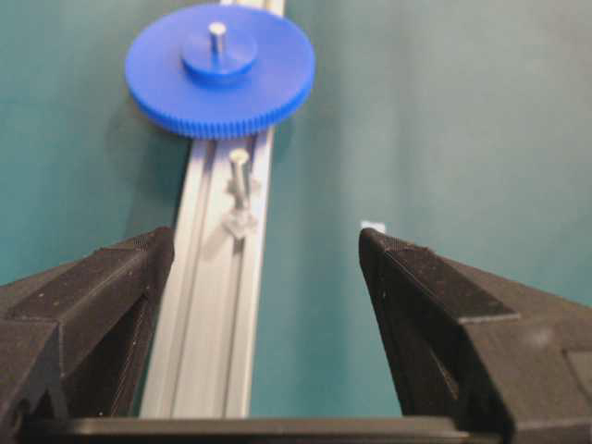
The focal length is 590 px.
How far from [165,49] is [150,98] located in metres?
0.056

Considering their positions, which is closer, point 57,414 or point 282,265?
point 57,414

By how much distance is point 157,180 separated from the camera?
0.474 m

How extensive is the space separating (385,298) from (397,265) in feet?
0.057

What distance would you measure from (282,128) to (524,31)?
0.967 feet

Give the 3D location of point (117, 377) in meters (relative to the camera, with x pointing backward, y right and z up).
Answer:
(-0.128, -0.037, -0.035)

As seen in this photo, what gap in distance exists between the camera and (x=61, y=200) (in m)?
0.460

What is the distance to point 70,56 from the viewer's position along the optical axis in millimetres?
573

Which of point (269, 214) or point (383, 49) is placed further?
point (383, 49)

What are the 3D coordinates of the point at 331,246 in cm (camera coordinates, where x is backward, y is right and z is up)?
(-43.6, 3.4, -2.1)

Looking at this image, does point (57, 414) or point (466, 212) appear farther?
point (466, 212)

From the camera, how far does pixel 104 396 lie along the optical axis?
0.410 feet

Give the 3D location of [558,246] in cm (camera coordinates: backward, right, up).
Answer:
(-44.3, 20.6, -2.1)

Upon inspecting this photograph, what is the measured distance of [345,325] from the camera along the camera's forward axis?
1.304 feet

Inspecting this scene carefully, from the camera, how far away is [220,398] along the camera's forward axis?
353 millimetres

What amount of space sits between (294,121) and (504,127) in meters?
0.186

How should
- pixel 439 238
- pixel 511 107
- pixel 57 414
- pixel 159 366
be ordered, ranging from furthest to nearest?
pixel 511 107 → pixel 439 238 → pixel 159 366 → pixel 57 414

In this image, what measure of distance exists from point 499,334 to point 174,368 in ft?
0.988

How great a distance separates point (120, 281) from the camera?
0.394 ft

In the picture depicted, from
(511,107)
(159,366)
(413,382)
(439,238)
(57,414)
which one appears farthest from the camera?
(511,107)

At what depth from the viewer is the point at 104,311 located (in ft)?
0.365

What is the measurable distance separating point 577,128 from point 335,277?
276 millimetres

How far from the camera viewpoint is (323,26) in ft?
2.005
